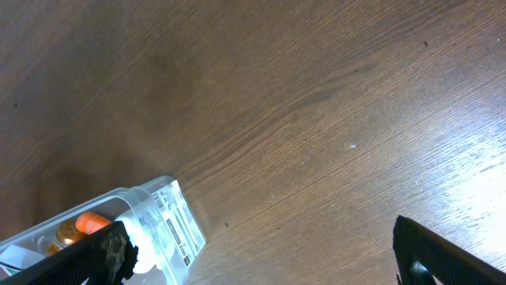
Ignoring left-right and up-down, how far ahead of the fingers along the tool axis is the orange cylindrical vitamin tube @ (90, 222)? About 7.7 inches.
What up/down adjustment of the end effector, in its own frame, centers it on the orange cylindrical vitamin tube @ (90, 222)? 6.8 inches down.
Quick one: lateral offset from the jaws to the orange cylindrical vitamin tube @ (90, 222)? 8.7 inches left.
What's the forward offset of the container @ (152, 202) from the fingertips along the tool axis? About 5.9 inches.
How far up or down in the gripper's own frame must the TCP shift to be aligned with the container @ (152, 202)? 4.0 inches down.
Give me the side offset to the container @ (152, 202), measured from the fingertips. 4.2 inches left.
